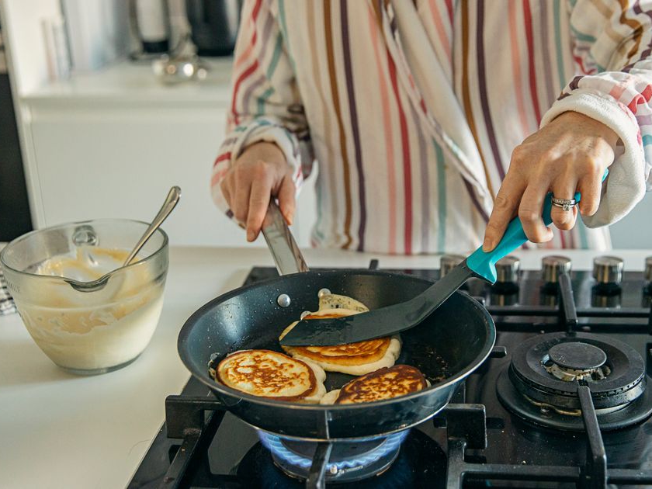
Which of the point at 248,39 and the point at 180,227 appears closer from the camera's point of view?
the point at 248,39

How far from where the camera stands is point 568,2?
105 centimetres

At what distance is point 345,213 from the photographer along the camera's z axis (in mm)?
1296

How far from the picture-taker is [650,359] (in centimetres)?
83

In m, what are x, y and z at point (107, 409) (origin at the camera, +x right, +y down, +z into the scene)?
(-0.21, 0.16, 0.83)

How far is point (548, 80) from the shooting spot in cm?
114

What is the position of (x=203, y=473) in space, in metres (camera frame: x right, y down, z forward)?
(-0.10, 0.19, 0.70)

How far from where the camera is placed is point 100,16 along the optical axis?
245cm

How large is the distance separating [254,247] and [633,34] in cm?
58

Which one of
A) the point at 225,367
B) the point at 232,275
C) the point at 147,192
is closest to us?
the point at 225,367

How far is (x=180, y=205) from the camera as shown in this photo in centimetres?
224

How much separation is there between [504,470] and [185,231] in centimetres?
172

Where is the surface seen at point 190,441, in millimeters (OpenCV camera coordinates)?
(-113, 165, 722)

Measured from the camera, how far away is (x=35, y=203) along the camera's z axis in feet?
7.63

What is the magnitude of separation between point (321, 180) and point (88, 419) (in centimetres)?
60

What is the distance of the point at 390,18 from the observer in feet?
3.63

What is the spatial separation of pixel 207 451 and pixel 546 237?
34cm

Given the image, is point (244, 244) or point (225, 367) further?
point (244, 244)

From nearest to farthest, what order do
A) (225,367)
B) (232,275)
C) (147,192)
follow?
(225,367), (232,275), (147,192)

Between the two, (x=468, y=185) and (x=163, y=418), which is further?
(x=468, y=185)

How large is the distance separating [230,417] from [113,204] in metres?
1.60

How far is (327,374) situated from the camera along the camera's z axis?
0.79 meters

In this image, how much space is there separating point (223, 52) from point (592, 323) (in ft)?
5.79
